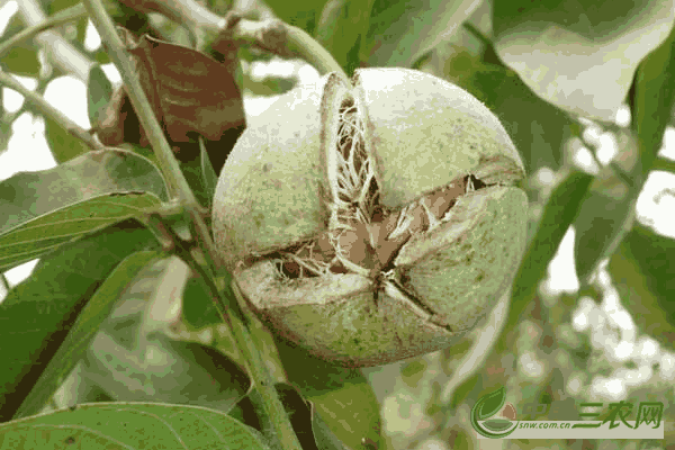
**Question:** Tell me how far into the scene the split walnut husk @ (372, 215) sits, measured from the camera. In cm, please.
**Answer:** Roughly 16.5 cm

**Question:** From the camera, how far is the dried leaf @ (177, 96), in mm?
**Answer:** Roughly 200 mm

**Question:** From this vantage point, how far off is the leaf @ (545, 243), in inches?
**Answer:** Roughly 9.3 in

